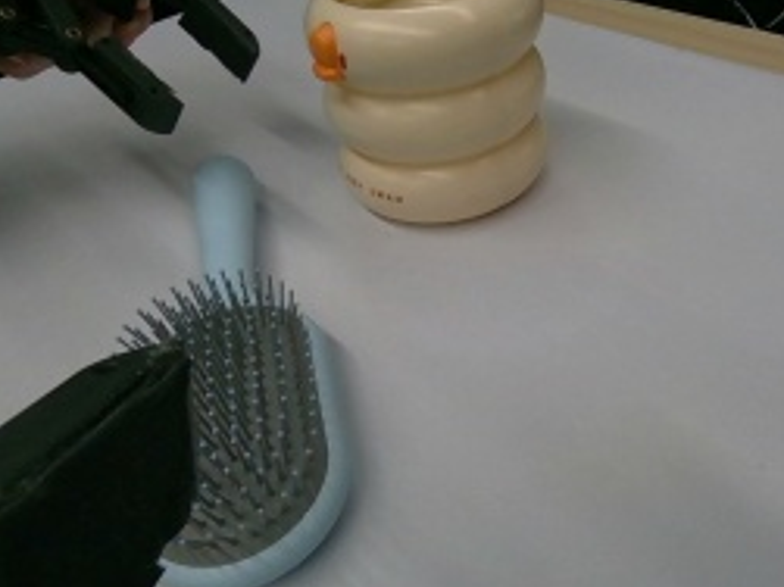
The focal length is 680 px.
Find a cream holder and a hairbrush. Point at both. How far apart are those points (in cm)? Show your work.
Cream holder: at (423, 20), depth: about 25.6 cm
Hairbrush: at (263, 394), depth: about 21.7 cm
Offset in the image plane: about 14.6 cm
Depth offset = 25.6 - 21.7 = 3.9 cm
Straight-line distance = sqrt(offset in the image plane^2 + depth offset^2) = sqrt(14.6^2 + 3.9^2) = 15.1 cm
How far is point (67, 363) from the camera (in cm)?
28.5
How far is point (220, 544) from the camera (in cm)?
19.2
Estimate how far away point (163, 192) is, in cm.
37.5
